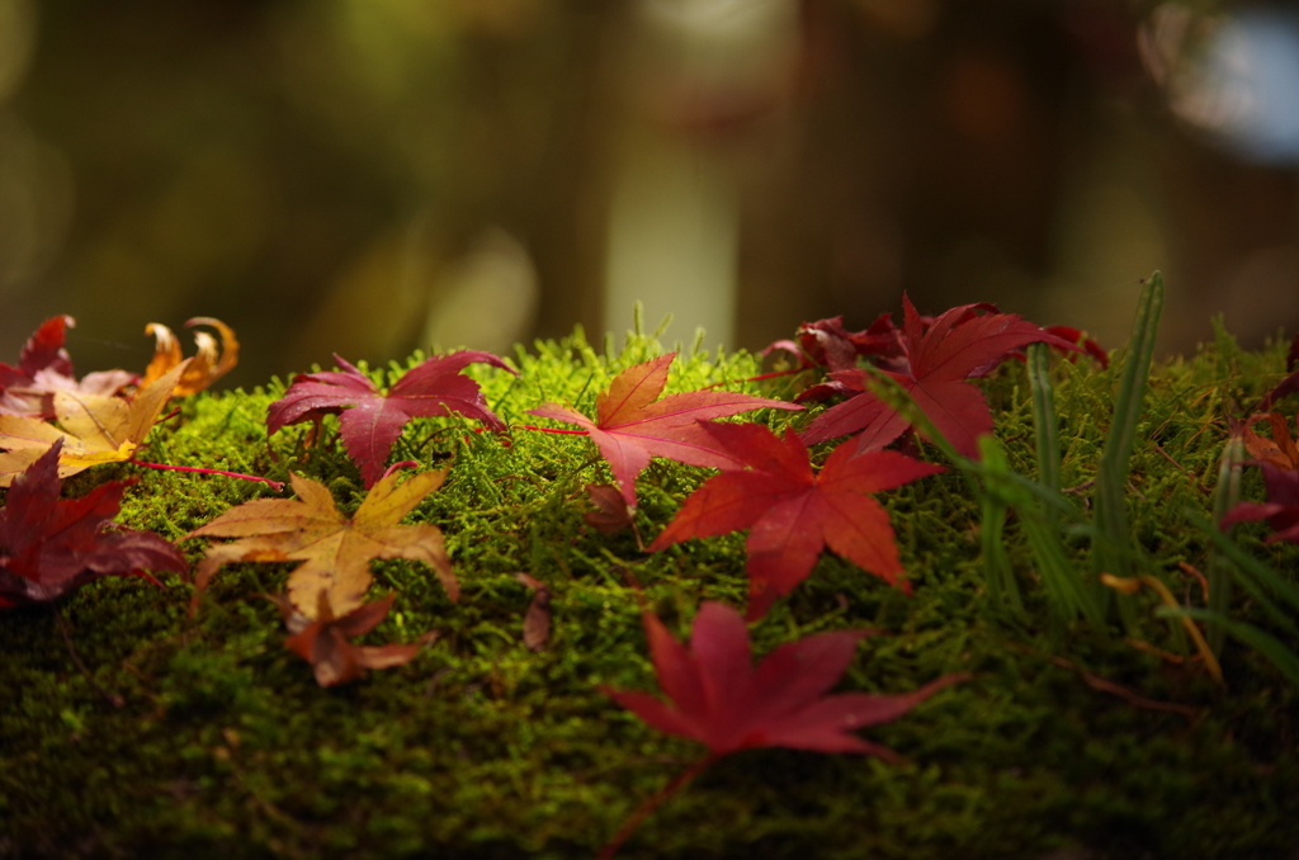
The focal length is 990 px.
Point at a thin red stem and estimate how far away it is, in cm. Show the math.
Pixel: (201, 471)
Edge pixels: (131, 462), (283, 483)
Size in pixels = sqrt((283 - 131)^2 + (483 - 462)^2) = 153 px
Physical size ≈ 3.4 cm
Distance = focal length * physical size / size in pixels = 990 * 3.4 / 153 = 22.0 cm
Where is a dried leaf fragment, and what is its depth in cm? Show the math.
Pixel: (336, 636)
Edge pixels: (284, 625), (435, 638)
Size in pixels = sqrt((435 - 284)^2 + (638 - 625)^2) = 152 px
Physical size ≈ 2.5 cm
Distance = focal length * physical size / size in pixels = 990 * 2.5 / 152 = 16.3 cm
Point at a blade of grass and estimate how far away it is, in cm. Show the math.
Pixel: (1123, 448)
Edge pixels: (1101, 604), (1156, 272)
Size in pixels = sqrt((1156 - 1101)^2 + (604 - 272)^2) = 337 px
Physical size ≈ 5.7 cm
Distance = focal length * physical size / size in pixels = 990 * 5.7 / 337 = 16.7 cm
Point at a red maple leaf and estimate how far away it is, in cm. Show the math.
Pixel: (934, 379)
Edge pixels: (804, 442), (1035, 325)
Size in pixels = sqrt((1035 - 804)^2 + (442 - 325)^2) = 259 px
Physical size ≈ 5.0 cm
Distance = focal length * physical size / size in pixels = 990 * 5.0 / 259 = 19.1 cm
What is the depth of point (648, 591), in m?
0.175
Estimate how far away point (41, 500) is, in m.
0.183
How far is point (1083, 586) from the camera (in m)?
0.162
